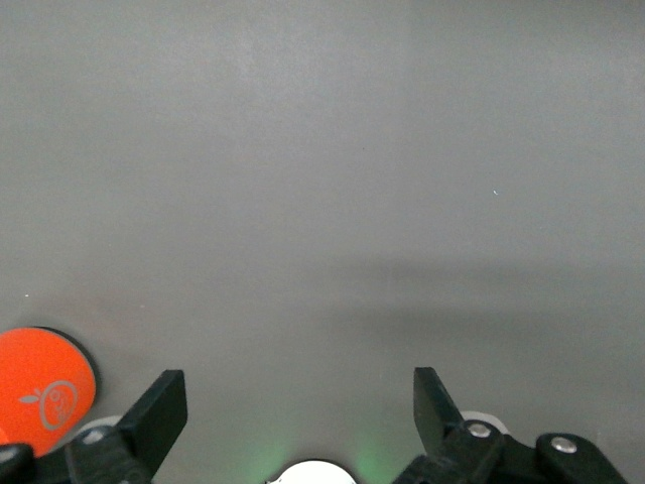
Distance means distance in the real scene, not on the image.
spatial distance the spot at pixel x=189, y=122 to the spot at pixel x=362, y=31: 0.26 m
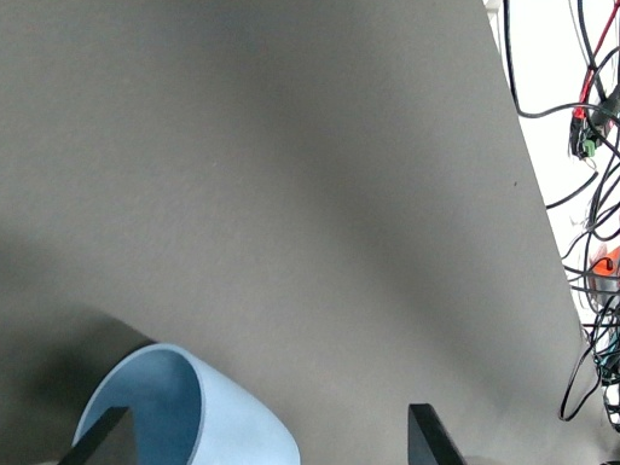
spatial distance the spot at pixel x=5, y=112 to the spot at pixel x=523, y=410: 0.69 m
